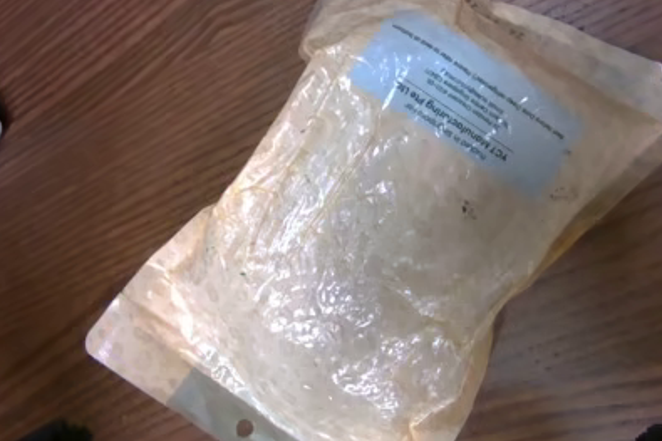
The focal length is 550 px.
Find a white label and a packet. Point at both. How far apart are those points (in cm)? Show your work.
White label: at (438, 79), depth ≈ 18.3 cm
Packet: at (471, 128), depth ≈ 18.7 cm
Difference across the image ≈ 2.0 cm
Depth difference = 18.7 − 18.3 = 0.4 cm
Total distance = √(difference across the image² + depth difference²) = √(2.0² + 0.4²) = 2.0 cm
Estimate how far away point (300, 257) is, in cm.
20.1
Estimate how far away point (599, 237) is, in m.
0.22
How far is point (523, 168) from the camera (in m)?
0.19
